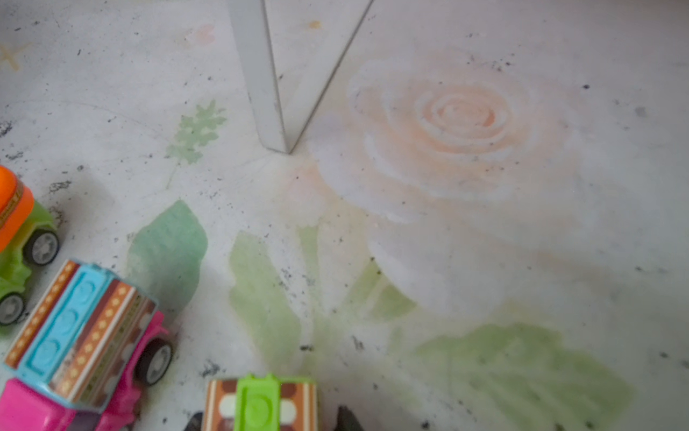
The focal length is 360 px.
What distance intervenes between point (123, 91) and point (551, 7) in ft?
0.683

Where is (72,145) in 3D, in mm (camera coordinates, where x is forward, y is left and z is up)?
(146, 125, 31)

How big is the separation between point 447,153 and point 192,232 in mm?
102

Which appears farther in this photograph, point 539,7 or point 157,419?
point 539,7

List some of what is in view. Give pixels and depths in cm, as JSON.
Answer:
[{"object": "blue-topped truck", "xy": [87, 336], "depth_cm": 7.6}]

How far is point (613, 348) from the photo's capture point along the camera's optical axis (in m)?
0.118

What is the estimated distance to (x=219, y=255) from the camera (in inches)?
4.88

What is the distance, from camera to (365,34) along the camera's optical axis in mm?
185

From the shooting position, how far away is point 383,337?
0.375 ft

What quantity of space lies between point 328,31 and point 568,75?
105 millimetres

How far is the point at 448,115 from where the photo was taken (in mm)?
160

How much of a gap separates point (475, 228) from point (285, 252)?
6.5cm

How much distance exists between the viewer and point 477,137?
0.154m

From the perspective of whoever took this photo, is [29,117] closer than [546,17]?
Yes

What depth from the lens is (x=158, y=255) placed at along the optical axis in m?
0.123

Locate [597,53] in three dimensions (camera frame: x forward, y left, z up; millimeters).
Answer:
(178, -102, 64)

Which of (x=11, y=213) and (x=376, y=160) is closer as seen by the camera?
(x=11, y=213)

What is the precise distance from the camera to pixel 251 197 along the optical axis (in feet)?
0.448
